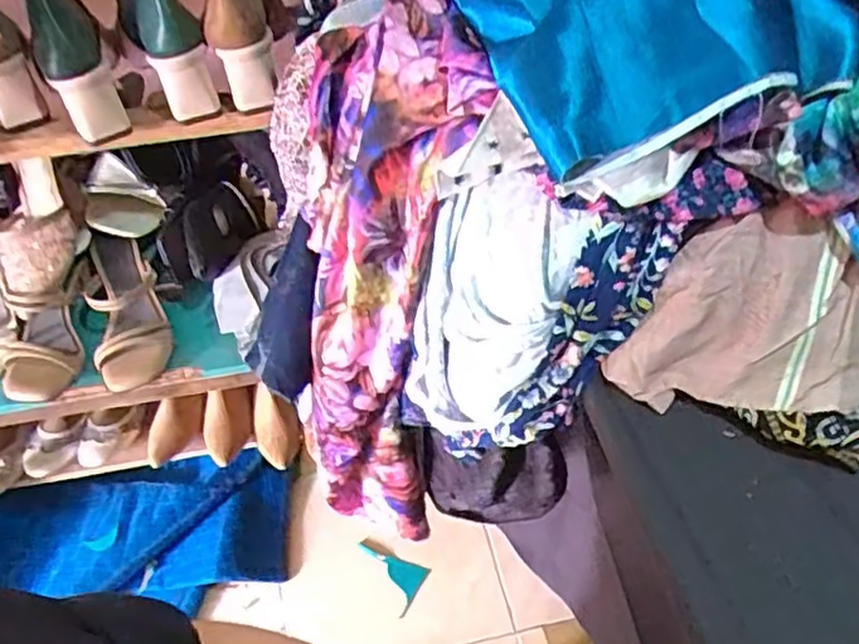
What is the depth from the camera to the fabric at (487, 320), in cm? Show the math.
Edges: (533, 174), (440, 432)
Actual size parallel to the image plane ≈ 20.0 cm
Size in the image = √((533 − 440)² + (432 − 174)²) = 274 px
Focal length ≈ 720 px
Distance from the camera = focal length × actual size / size in the image = 720 × 20.0 / 274 = 52.6 cm
